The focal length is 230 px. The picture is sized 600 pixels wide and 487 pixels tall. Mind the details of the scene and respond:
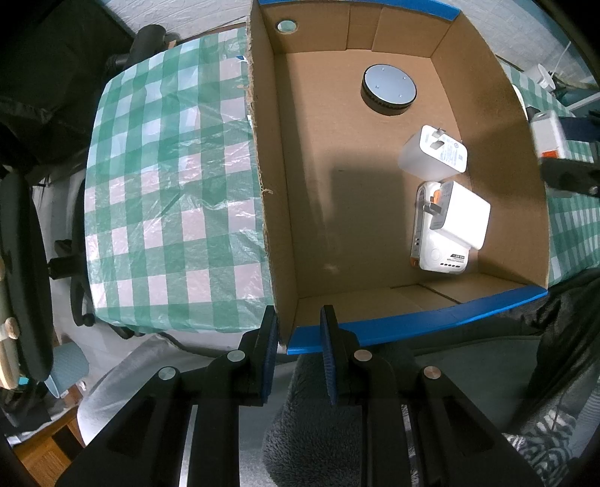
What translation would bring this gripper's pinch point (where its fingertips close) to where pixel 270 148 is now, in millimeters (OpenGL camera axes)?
(-19, 106, -15)

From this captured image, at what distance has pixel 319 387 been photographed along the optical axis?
6.83 inches

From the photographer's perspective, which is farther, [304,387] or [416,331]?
[304,387]

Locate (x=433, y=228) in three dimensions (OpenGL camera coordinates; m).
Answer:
(0.124, 0.022, -0.185)

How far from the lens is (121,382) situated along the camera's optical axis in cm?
42.7

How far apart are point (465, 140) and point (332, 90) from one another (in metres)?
0.17

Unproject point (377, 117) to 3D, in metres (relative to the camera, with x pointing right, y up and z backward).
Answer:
(0.088, 0.150, -0.214)

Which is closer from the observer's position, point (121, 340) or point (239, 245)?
point (239, 245)

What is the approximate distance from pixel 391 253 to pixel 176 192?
25.4cm

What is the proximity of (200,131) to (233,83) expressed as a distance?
3.07 inches

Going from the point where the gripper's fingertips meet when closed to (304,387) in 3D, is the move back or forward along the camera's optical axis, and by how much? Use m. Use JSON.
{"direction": "forward", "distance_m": 0.048}

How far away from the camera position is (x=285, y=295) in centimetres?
14.6

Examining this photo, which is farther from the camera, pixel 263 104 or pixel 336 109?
pixel 336 109

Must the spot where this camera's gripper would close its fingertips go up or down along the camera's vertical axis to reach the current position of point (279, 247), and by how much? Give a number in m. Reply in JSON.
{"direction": "up", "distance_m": 0.038}

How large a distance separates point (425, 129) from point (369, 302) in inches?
6.28

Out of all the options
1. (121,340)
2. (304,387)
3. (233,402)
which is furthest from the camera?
(121,340)

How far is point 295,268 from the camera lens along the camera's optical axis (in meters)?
0.23

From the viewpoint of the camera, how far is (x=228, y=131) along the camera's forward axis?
0.24 meters

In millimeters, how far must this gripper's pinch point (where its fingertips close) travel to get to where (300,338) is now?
19

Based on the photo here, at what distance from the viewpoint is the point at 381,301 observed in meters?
0.18

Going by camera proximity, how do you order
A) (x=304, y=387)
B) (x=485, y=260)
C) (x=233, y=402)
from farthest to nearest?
(x=485, y=260), (x=304, y=387), (x=233, y=402)

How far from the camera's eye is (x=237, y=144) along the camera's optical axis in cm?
23.8

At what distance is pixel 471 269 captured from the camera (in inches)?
8.62

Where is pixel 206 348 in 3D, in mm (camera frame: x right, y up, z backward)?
(-285, -298, -625)

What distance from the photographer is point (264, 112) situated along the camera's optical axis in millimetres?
137

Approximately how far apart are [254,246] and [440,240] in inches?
7.50

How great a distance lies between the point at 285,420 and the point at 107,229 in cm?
32.3
